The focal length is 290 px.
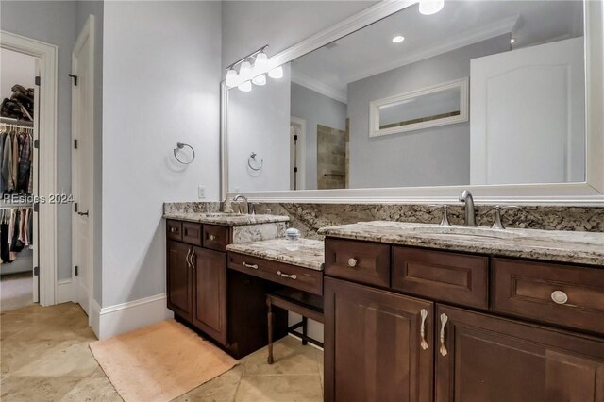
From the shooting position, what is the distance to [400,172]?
1.72 meters

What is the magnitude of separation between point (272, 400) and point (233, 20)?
3124mm

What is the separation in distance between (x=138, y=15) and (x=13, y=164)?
9.14ft

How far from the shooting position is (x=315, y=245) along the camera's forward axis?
187 cm

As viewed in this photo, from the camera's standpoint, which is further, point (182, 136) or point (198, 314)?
point (182, 136)

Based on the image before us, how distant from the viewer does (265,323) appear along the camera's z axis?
81.2 inches

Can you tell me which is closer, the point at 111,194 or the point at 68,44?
the point at 111,194

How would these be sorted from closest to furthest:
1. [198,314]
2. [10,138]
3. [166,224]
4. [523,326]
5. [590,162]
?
[523,326]
[590,162]
[198,314]
[166,224]
[10,138]

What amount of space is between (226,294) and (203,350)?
518 millimetres

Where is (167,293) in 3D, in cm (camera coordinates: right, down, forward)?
(-118, 81, 252)

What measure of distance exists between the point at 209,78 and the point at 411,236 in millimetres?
2576

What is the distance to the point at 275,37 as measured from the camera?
241 cm

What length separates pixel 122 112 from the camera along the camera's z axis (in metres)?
2.28

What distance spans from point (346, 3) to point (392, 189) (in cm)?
128

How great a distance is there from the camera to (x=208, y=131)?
2824 millimetres

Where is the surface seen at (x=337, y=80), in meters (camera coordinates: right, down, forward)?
(0.25, -0.84, 2.02)

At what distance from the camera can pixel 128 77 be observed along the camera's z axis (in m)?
2.32

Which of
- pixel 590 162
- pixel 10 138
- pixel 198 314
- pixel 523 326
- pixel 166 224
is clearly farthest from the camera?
pixel 10 138

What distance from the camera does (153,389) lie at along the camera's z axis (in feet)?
5.33

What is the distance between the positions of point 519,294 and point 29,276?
5.16 meters

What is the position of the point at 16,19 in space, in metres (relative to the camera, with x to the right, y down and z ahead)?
(-2.59, -1.65, 2.61)

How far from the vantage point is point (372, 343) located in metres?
1.19

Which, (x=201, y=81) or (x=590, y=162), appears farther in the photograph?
(x=201, y=81)
